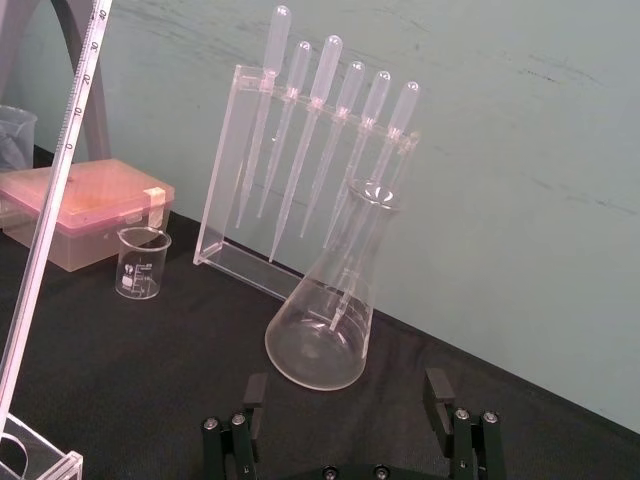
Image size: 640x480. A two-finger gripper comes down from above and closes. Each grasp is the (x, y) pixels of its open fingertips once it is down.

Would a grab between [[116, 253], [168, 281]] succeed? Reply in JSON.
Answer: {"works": true}

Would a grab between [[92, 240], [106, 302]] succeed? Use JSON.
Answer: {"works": false, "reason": "slips"}

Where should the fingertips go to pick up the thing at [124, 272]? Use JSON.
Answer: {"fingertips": [[99, 263], [179, 270]]}

